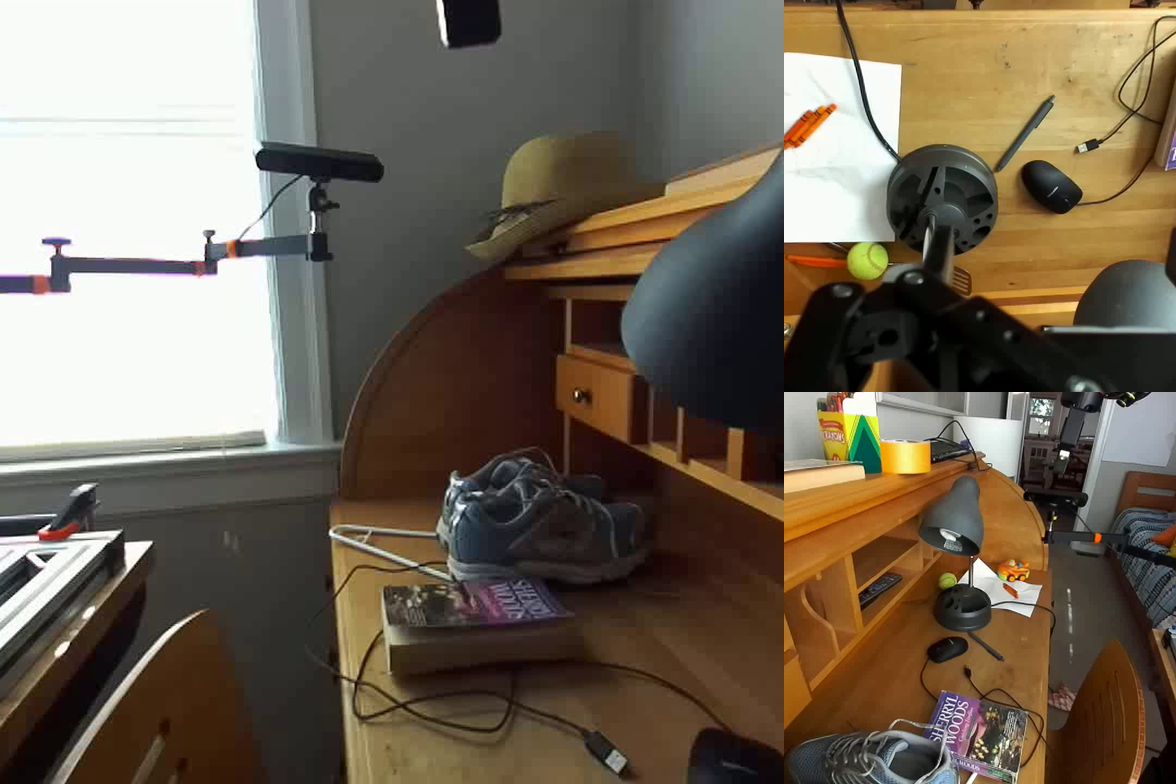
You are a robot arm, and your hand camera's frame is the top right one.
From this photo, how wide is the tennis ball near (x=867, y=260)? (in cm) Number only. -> 6.4
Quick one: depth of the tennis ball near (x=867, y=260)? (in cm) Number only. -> 61.1
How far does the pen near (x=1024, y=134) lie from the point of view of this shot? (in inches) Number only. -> 23.2
